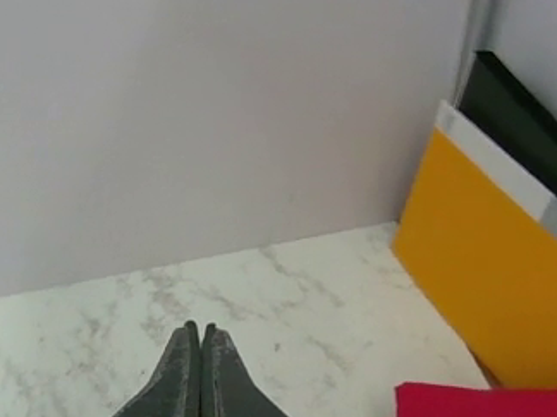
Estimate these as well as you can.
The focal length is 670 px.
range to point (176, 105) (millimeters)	771
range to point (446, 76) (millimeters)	849
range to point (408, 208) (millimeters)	897
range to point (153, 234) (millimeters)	891
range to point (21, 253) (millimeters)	850
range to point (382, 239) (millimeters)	967
